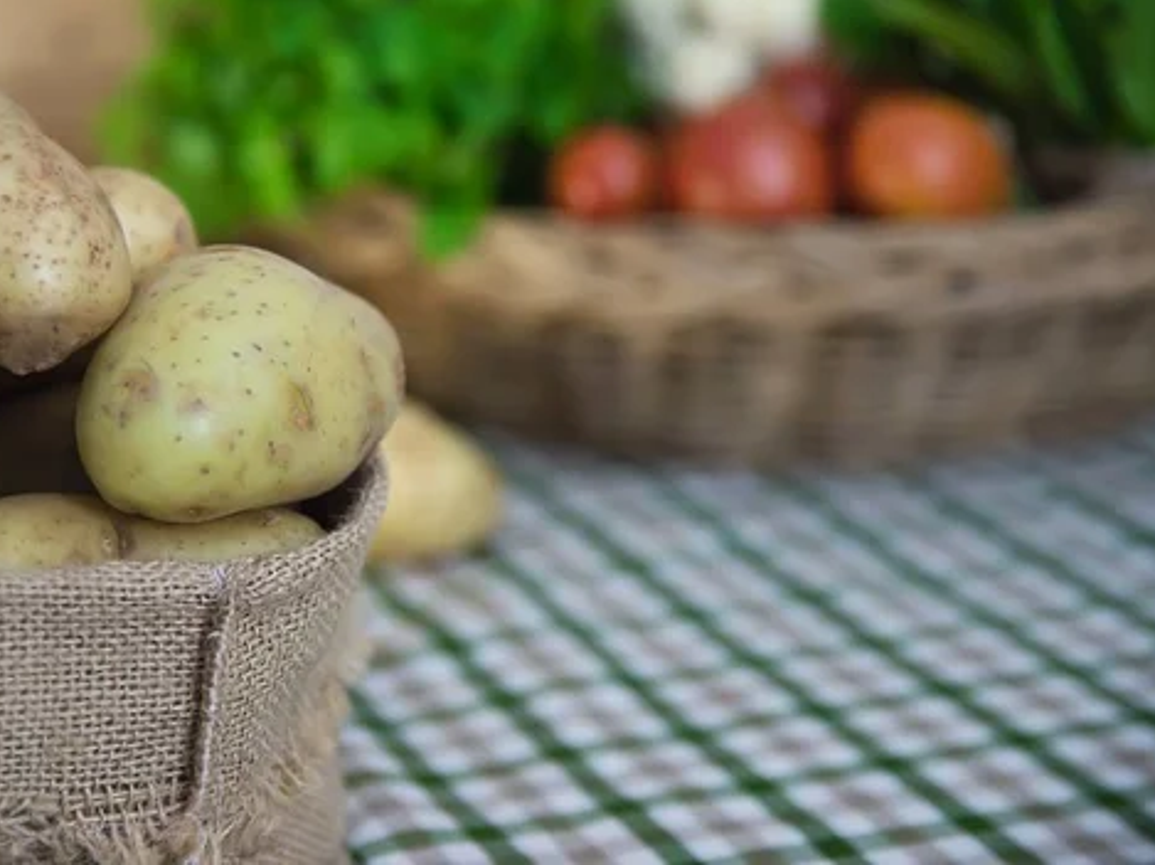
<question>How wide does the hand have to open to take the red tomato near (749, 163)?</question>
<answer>6.4 cm.</answer>
